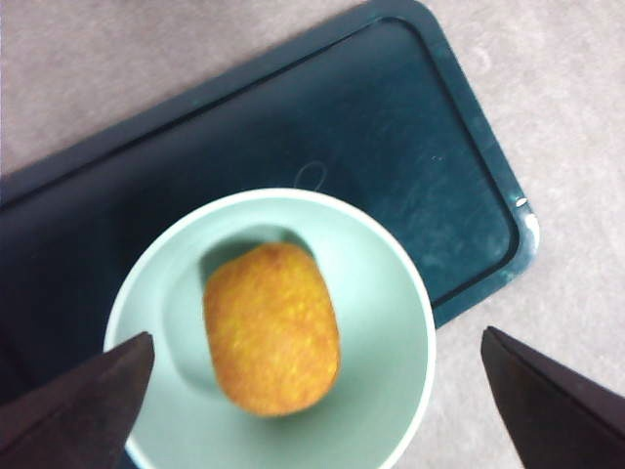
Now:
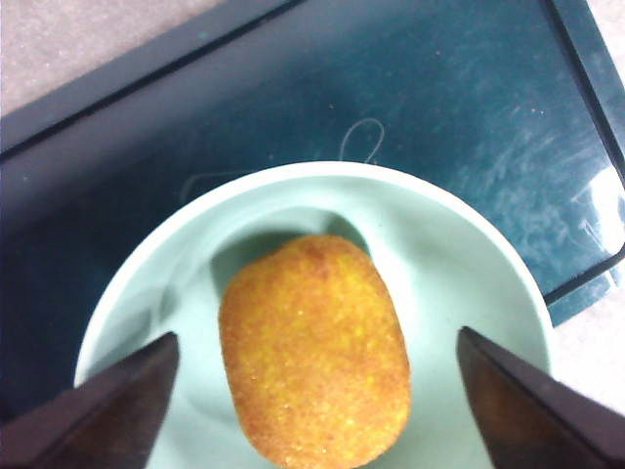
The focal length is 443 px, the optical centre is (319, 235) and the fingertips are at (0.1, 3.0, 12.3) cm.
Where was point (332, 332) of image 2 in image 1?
[282, 306]
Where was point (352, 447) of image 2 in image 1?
[296, 390]
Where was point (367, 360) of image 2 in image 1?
[307, 325]
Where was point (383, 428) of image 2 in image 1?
[318, 376]
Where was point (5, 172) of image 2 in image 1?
[45, 199]
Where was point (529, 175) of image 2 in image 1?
[433, 203]
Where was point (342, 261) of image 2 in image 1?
[291, 258]
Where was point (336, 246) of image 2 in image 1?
[287, 248]
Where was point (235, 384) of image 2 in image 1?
[214, 345]
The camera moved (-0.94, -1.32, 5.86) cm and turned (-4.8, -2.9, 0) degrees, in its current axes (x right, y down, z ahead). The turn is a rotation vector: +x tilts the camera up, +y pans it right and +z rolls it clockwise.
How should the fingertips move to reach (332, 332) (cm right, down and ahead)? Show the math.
In image 1: (282, 306)
Lens distortion: small
With the camera's turn undone = (282, 306) rotated by (4.8, 2.9, 0) degrees = (305, 268)
Parallax in y = 268 - 332 = -64 px
Pixels from centre = 268 - 235 = 33 px
Depth = (focal length · move down - pixels from centre · move ahead) / parallax = (443 · (-1.32) - 33 · 5.86) / (-64) = (-584.76 - 193.38) / (-64) = -778.14 / (-64) = 12.2 cm
Right of the camera = (x - centre x) · depth / focal length = (332 - 319) · 12.2 / 443 = 0.4 cm
Down from the camera = (y - centre y) · depth / focal length = (332 - 235) · 12.2 / 443 = 2.7 cm
Offset = (right, down, depth) - fingertips = (0.4, 2.7, 12.2) - (0.1, 3.0, 12.3) = (0.3, -0.3, -0.1) cm
Between the fingers? yes
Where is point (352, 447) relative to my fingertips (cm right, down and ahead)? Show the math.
In image 1: (296, 390)
Lens distortion: small
With the camera's turn undone = (296, 390) rotated by (4.8, 2.9, 0) degrees = (319, 349)
Parallax in y = 349 - 447 = -98 px
Pixels from centre = 349 - 235 = 114 px
Depth = (focal length · move down - pixels from centre · move ahead) / parallax = (443 · (-1.32) - 114 · 5.86) / (-98) = (-584.76 - 668.04) / (-98) = -1252.8 / (-98) = 12.8 cm
Right of the camera = (x - centre x) · depth / focal length = (352 - 319) · 12.8 / 443 = 1.0 cm
Down from the camera = (y - centre y) · depth / focal length = (447 - 235) · 12.8 / 443 = 6.1 cm
Offset = (right, down, depth) - fingertips = (1.0, 6.1, 12.8) - (0.1, 3.0, 12.3) = (0.9, 3.1, 0.5) cm
Between the fingers? no
